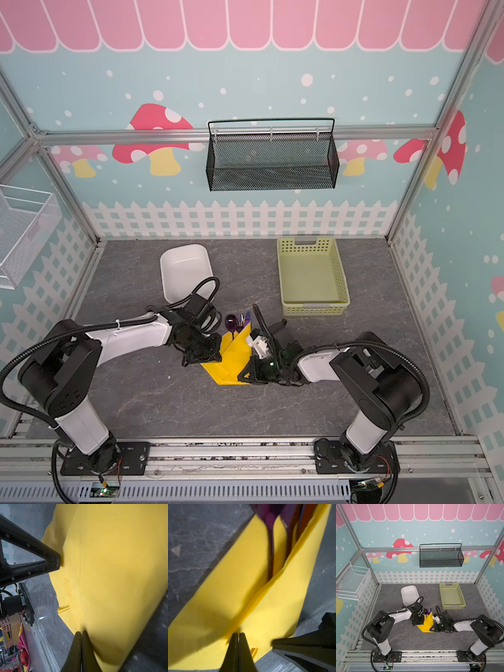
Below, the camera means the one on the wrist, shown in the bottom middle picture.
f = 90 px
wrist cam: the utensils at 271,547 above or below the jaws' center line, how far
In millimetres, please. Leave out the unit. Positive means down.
-79
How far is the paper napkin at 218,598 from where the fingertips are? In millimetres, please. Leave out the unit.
47
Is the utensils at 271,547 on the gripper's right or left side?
right
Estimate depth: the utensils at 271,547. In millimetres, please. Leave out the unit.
78
